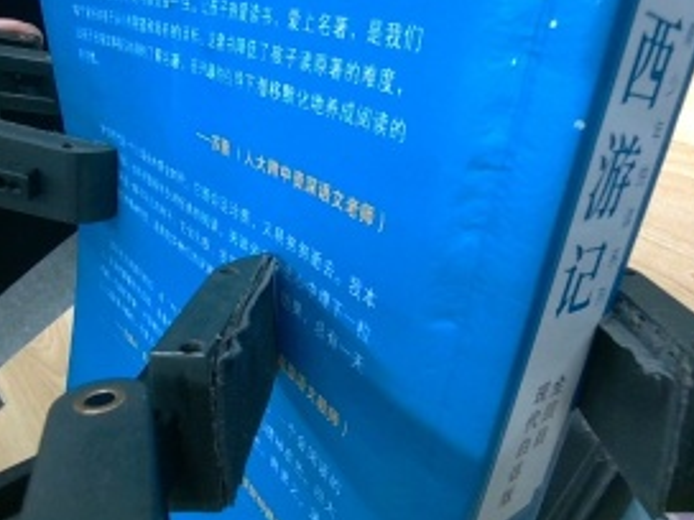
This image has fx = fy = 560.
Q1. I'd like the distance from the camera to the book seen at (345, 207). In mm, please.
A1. 78

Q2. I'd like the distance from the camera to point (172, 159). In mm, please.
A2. 131

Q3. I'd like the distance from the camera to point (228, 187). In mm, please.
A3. 100

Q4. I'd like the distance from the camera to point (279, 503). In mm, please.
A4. 107

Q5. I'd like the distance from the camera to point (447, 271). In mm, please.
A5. 65

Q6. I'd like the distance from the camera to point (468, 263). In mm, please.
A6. 63

